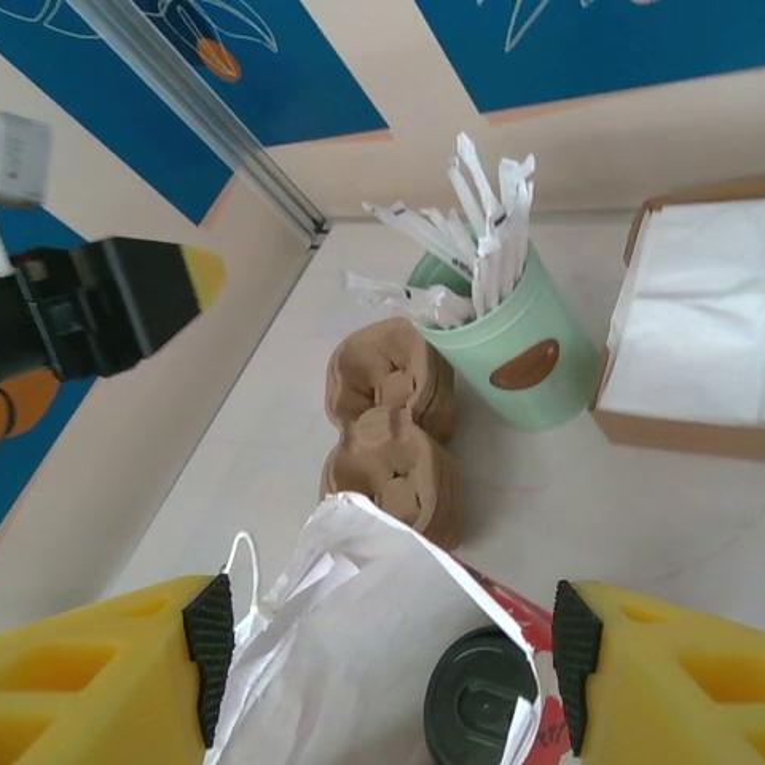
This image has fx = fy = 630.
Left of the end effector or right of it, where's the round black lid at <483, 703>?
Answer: right
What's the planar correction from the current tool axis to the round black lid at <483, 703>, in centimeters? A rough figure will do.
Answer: 5 to the right; 23 down
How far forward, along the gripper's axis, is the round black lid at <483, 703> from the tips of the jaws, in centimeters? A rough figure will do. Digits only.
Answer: 15
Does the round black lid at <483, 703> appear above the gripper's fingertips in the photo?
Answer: no
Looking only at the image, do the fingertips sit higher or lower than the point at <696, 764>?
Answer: higher
